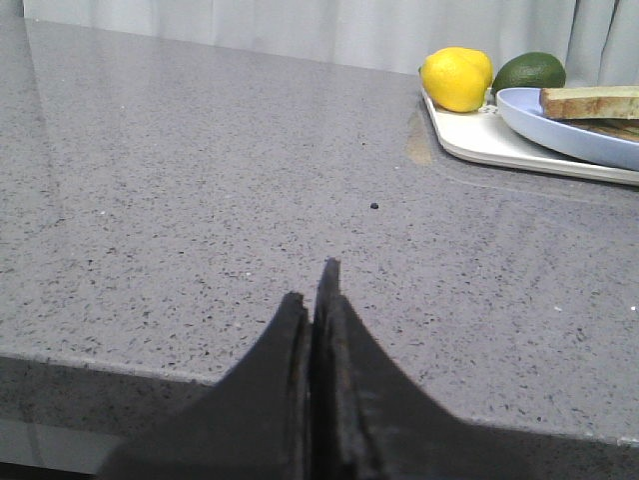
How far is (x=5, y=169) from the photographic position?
0.32m

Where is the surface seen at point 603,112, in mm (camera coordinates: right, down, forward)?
(255, -95, 445)

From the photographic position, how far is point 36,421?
0.19 meters

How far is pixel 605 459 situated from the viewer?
186mm

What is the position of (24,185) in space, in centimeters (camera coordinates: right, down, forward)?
(-18.1, -2.0, 30.1)

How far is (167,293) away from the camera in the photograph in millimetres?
227

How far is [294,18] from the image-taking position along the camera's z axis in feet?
2.39

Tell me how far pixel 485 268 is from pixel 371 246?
2.57 inches

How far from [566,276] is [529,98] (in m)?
0.32

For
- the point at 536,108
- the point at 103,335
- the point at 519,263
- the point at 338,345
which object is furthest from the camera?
the point at 536,108

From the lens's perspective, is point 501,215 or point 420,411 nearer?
point 420,411

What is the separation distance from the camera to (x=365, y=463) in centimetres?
6.0

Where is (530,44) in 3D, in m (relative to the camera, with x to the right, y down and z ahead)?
(0.311, -0.256, 0.730)

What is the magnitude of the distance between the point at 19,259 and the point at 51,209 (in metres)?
0.05

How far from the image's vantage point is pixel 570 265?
294 mm

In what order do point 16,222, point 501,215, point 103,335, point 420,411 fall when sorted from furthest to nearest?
point 501,215, point 16,222, point 103,335, point 420,411

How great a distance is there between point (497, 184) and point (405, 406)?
35.2 cm

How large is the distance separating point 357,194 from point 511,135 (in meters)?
0.25

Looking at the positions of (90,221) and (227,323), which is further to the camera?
(90,221)

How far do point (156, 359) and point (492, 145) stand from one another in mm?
386

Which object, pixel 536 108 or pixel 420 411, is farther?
pixel 536 108

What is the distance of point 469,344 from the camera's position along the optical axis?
0.22 metres

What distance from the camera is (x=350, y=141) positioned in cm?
44.6
